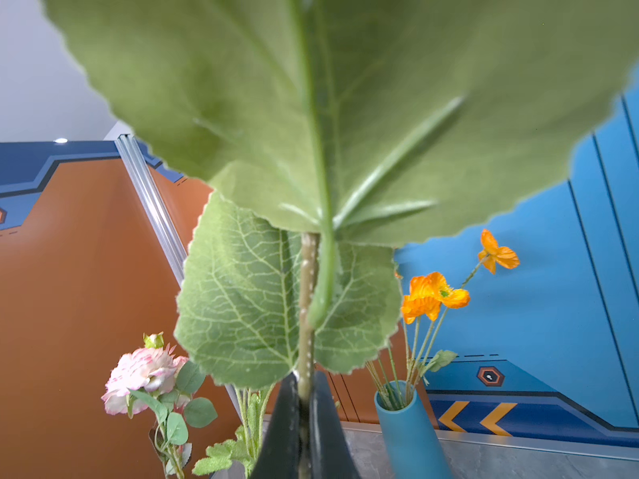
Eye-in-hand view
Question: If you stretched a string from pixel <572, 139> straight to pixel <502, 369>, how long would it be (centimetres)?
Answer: 64 cm

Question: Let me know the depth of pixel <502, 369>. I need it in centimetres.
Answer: 55 cm

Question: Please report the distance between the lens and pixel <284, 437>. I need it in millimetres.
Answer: 66 mm

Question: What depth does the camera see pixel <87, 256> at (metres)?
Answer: 0.66 m

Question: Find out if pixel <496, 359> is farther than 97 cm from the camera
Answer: no

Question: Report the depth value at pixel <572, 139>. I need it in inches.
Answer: 2 in

